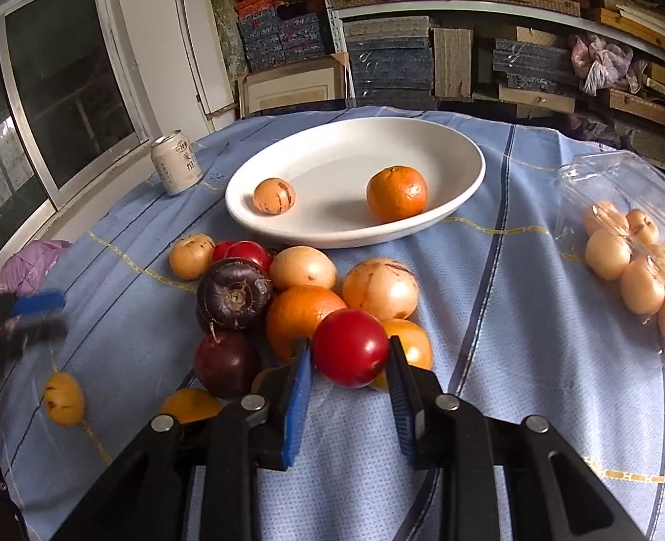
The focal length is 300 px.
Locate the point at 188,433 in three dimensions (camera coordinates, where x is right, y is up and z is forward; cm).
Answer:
(-4.2, -4.6, 7.0)

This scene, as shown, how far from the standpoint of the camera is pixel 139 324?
8.98 inches

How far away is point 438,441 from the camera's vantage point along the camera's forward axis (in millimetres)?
67

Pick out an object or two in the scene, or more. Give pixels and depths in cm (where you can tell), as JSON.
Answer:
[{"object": "window", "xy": [50, 97]}, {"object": "drink can", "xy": [176, 163], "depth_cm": 37.9}, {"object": "small tan fruit", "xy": [274, 196], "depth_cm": 26.6}, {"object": "white oval plate", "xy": [461, 155], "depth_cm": 27.3}, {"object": "red fruit", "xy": [351, 354], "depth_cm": 10.6}, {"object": "tangerine", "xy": [396, 193], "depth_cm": 21.1}]

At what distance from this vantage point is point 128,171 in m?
1.070

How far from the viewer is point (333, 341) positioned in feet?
0.359

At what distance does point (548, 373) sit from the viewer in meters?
0.128

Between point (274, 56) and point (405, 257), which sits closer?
point (405, 257)

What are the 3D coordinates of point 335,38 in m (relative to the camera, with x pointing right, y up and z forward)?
(-0.002, 1.094, 1.111)

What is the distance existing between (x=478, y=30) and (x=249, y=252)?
1.417 metres

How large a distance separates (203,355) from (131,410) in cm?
9.7

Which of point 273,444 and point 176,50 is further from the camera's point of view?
point 176,50

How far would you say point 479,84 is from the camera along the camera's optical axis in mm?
1057

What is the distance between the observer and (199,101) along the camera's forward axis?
4.292 ft

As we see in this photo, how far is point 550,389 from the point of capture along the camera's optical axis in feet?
0.396

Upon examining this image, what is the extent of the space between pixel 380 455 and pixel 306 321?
3.07 inches

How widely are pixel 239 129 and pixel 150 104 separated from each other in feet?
3.109

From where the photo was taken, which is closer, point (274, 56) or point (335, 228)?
point (335, 228)
